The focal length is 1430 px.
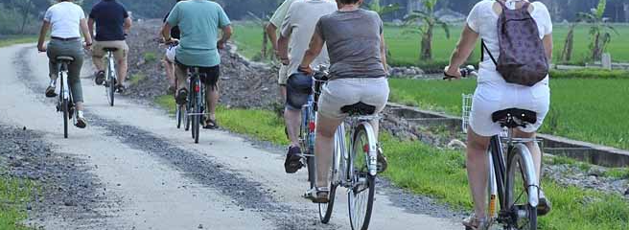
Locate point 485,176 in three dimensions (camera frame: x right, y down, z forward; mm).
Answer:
(971, 351, 8153)

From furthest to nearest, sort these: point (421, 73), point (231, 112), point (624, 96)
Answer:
point (421, 73) → point (624, 96) → point (231, 112)

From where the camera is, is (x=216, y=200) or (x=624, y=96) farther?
(x=624, y=96)

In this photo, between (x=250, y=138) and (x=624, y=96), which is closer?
(x=250, y=138)

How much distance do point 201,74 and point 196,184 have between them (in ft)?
14.3

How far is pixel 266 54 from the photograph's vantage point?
5059cm

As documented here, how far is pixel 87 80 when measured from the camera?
3090 centimetres

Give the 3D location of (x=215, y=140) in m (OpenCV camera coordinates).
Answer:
(-1.15, 0.30, 16.56)

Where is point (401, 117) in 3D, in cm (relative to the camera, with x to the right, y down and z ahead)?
(149, 4, 2456)

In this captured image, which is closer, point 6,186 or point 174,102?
point 6,186

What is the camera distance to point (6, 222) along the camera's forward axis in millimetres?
9688

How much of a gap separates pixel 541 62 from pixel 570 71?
3908cm

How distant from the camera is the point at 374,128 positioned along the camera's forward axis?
9.51 metres

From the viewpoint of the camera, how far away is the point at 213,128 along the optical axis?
17.2 metres

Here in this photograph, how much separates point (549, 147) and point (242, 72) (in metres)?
13.7

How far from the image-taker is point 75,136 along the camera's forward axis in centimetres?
1698

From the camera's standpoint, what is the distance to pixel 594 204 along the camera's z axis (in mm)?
10973

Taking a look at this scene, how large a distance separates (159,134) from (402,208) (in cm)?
697

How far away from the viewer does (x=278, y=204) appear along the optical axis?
1098cm

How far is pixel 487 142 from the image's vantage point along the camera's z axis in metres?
7.97

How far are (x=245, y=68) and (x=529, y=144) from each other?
27.6 meters

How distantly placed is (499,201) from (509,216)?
0.47 metres

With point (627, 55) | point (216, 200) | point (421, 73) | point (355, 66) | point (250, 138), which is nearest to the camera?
point (355, 66)
